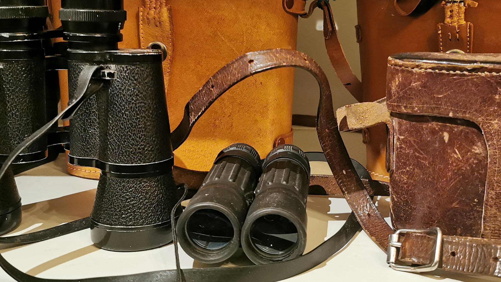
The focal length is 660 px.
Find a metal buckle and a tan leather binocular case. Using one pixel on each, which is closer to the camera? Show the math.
Metal buckle: pixel (398, 245), depth ≈ 37.7 cm
Tan leather binocular case: pixel (476, 9), depth ≈ 48.2 cm
Comparison: 37.7 < 48.2
Closer: metal buckle
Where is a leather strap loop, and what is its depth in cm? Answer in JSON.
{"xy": [156, 17], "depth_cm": 49.9}
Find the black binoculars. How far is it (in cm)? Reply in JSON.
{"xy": [31, 103], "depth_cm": 41.9}
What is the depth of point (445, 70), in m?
0.374
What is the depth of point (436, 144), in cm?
38.3
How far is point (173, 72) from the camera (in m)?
0.508
